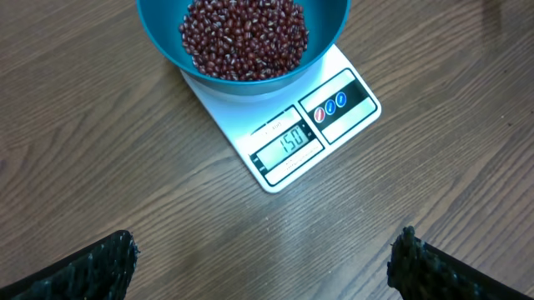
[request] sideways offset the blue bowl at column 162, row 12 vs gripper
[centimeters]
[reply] Left: 9.2 centimeters.
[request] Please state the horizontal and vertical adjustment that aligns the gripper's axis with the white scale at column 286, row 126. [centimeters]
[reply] Right: 1.8 centimeters, down: 2.5 centimeters.
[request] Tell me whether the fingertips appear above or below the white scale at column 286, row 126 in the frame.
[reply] Below.
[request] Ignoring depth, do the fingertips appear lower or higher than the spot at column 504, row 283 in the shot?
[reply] Higher.
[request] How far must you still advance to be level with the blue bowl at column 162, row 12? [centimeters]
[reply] About 19.2 centimeters.
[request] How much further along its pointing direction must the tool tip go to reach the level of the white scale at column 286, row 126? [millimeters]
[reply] About 186 millimeters.
